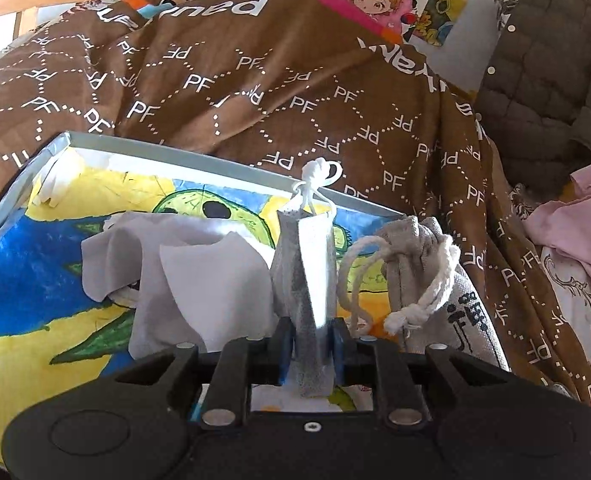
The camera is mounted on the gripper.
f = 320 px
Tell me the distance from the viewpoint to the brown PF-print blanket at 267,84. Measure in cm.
36.6 cm
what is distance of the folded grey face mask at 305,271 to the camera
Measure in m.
0.128 m
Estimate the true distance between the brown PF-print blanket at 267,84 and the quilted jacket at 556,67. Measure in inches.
25.4 in
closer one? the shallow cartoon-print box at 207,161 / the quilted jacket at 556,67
The shallow cartoon-print box
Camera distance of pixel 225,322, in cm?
15.9 cm
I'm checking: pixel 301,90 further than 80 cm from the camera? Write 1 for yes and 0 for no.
0
